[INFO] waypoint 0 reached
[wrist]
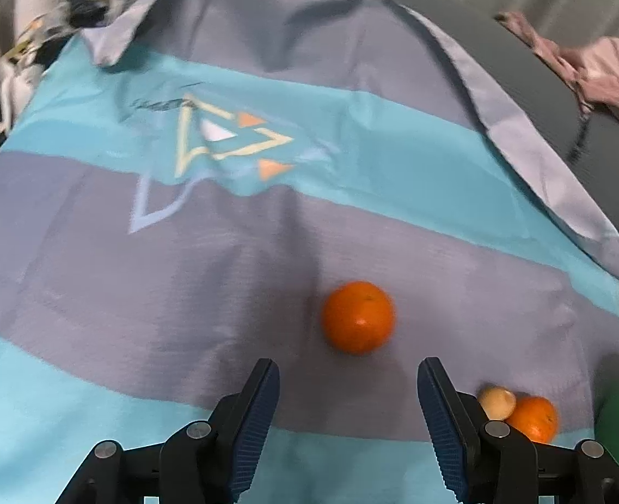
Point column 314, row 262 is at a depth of 23 centimetres.
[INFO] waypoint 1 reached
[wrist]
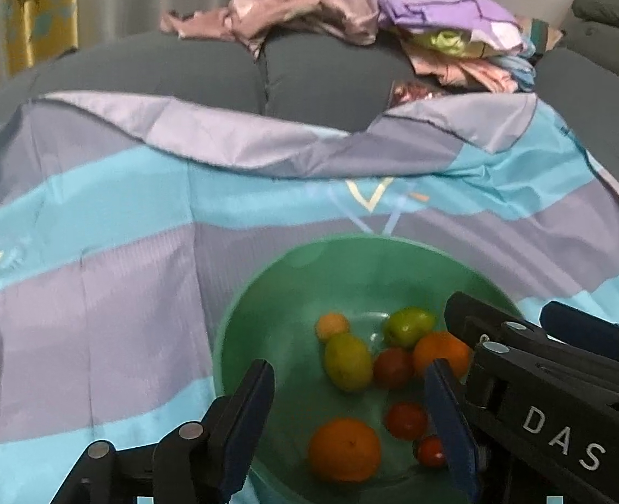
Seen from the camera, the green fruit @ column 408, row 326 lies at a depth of 25 centimetres.
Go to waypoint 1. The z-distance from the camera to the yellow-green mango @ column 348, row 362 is 22 centimetres.
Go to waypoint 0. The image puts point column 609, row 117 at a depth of 38 centimetres.
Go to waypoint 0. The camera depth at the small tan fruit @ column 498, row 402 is 19 centimetres.
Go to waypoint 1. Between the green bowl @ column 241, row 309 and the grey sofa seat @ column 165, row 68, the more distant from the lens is the grey sofa seat.
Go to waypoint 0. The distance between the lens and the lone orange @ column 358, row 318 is 19 centimetres.
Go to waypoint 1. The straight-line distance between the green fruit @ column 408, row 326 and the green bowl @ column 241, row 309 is 13 centimetres.
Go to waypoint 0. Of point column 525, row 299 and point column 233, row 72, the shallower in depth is point column 525, row 299.
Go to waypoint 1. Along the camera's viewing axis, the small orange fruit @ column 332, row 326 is 26 centimetres out.
